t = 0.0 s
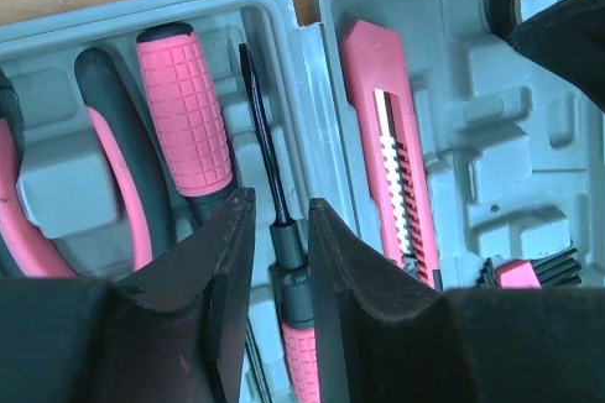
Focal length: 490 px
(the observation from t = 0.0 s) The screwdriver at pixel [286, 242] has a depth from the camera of 17.8 cm.
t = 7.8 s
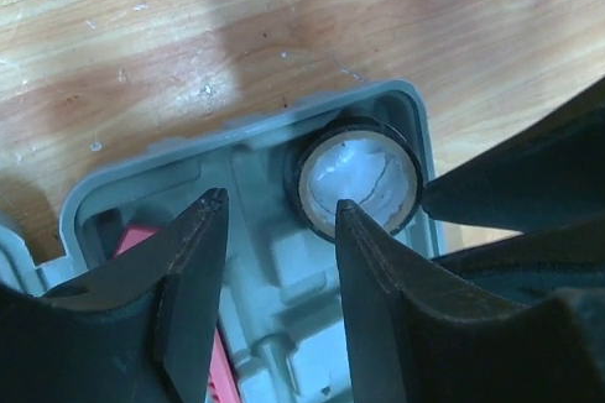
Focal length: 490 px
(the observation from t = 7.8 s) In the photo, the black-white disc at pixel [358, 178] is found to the right of the gripper.
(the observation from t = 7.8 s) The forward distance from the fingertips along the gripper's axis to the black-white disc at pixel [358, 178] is 1.6 cm.
